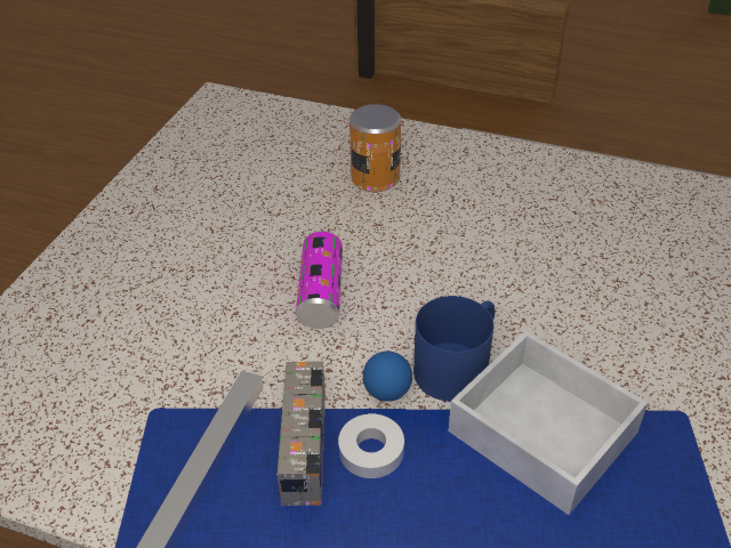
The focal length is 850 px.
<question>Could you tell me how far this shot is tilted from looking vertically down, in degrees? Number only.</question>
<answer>47</answer>
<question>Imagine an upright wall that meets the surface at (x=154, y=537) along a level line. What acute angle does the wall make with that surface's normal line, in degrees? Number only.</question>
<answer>0</answer>
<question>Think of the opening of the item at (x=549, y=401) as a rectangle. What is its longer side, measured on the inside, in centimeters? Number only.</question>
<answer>14</answer>
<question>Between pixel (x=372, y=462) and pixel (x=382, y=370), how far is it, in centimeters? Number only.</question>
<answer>10</answer>
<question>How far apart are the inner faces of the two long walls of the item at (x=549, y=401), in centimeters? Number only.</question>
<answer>13</answer>
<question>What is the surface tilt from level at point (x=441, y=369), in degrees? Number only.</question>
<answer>90</answer>
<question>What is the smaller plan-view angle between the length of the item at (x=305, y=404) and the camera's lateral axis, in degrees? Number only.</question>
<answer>90</answer>
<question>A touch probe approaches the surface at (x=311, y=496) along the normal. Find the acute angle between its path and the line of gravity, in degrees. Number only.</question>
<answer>90</answer>
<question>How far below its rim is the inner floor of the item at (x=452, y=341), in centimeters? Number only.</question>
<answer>8</answer>
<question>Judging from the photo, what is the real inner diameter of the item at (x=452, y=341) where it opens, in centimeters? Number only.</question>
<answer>8</answer>
